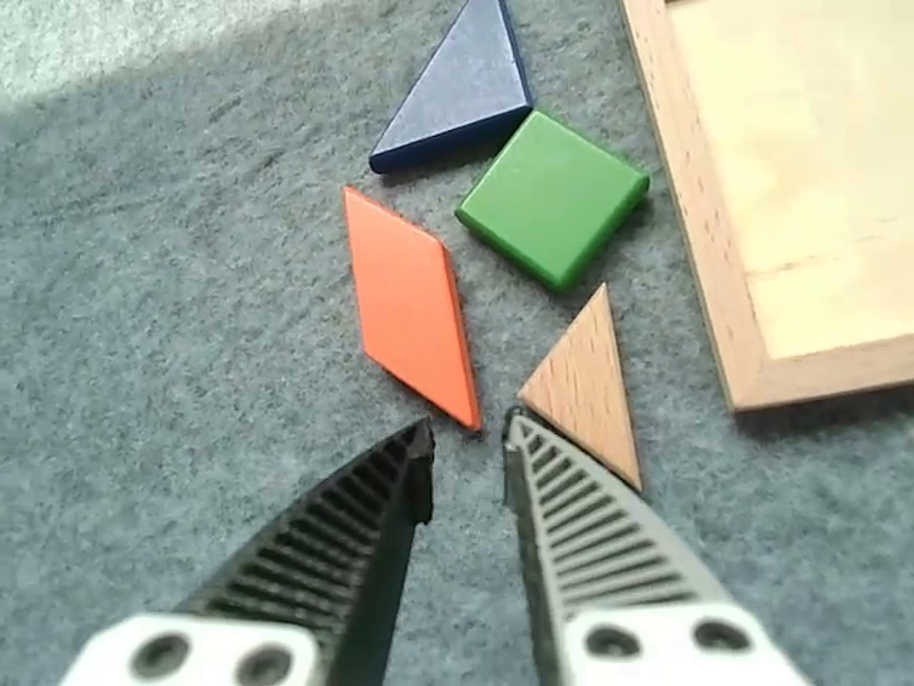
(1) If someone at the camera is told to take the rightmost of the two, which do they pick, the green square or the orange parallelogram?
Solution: the green square
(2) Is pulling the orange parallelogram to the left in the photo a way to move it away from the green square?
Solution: yes
